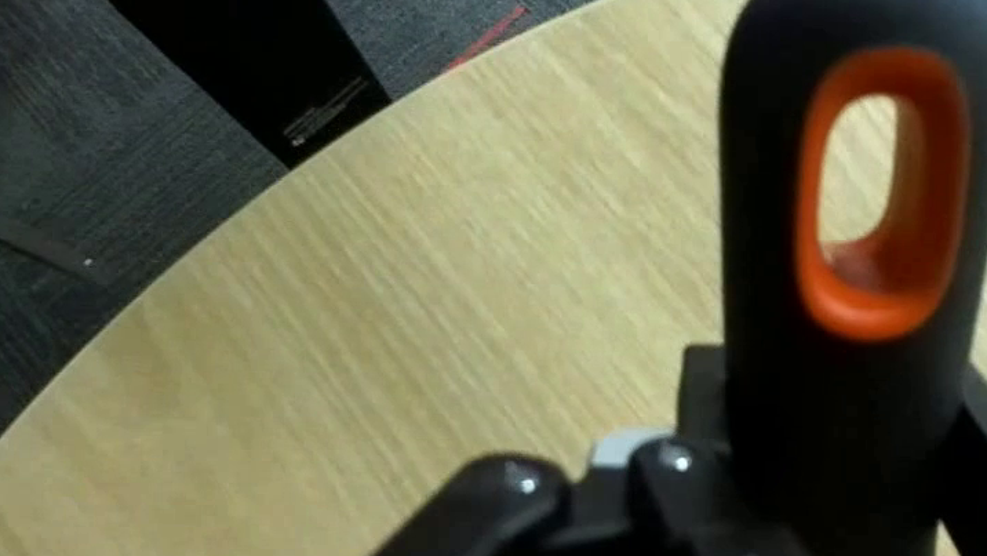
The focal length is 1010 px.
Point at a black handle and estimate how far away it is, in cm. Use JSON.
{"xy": [874, 21], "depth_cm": 10.0}
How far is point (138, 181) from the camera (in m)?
1.177
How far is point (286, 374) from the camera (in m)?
0.319
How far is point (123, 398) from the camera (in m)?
0.318
